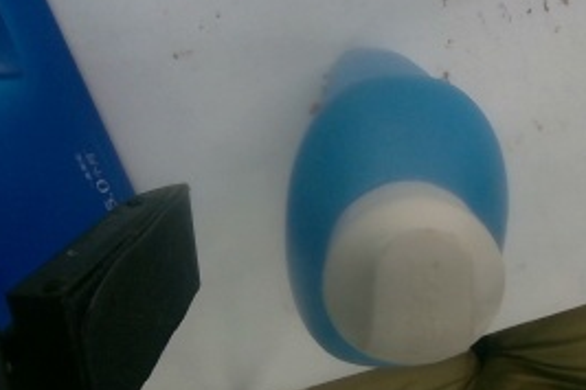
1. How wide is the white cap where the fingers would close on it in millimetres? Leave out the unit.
31
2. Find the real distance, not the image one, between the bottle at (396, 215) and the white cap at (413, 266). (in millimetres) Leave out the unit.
9
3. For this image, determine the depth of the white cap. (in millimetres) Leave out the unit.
78
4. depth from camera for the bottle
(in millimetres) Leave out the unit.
81
